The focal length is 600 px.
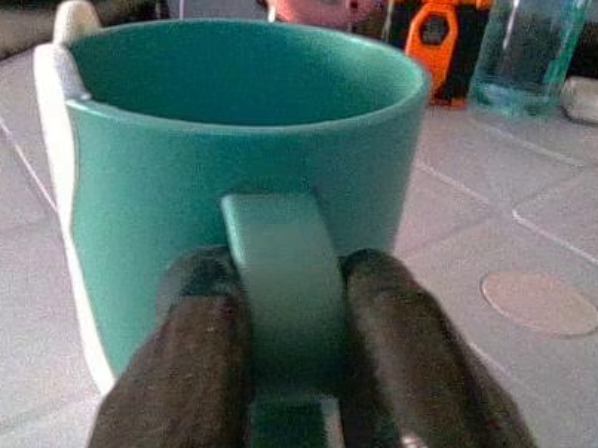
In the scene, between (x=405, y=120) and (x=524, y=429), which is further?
(x=405, y=120)

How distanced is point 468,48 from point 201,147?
42.7 centimetres

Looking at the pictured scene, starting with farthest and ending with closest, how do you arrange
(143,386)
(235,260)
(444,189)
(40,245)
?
(444,189) > (40,245) > (235,260) > (143,386)

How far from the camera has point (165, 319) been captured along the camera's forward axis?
75mm

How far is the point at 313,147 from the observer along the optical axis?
9.9 cm

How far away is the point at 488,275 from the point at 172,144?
0.197 meters

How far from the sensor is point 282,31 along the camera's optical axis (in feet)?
0.568

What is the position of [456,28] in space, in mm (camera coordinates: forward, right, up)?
(467, 115, 144)

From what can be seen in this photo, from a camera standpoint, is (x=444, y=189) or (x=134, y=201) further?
(x=444, y=189)

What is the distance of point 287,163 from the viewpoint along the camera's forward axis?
0.098 m

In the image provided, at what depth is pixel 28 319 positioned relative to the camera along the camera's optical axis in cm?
19.0

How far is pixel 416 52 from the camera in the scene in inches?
18.65

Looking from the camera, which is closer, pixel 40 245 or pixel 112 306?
pixel 112 306

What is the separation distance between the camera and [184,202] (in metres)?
0.100

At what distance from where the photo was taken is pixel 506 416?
6.6 centimetres

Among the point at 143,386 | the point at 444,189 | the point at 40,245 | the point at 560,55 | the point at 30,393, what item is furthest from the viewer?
the point at 560,55

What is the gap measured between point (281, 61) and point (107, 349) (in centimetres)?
9.4

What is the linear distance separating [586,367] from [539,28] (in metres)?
0.331

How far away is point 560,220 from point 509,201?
28 millimetres

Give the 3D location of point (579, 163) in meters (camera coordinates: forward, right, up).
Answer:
(0.409, 0.181, 0.038)

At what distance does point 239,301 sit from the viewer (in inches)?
3.07

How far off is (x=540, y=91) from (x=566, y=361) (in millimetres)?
323

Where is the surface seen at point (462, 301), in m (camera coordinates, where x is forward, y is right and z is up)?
(0.239, 0.063, -0.031)
